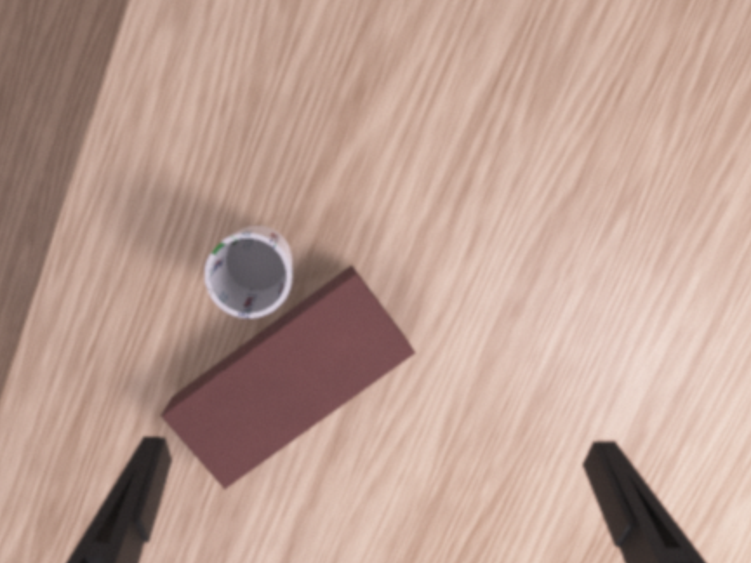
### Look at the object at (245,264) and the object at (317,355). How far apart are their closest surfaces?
15 mm

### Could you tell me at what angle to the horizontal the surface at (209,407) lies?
0 deg

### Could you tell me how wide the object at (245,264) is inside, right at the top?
38 mm

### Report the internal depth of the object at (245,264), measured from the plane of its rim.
49 mm

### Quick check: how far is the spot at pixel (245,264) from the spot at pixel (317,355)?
67 mm

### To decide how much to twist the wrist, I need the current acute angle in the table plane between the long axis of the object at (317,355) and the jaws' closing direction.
37 deg

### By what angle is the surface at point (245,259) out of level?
0 deg

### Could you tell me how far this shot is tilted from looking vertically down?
13 deg

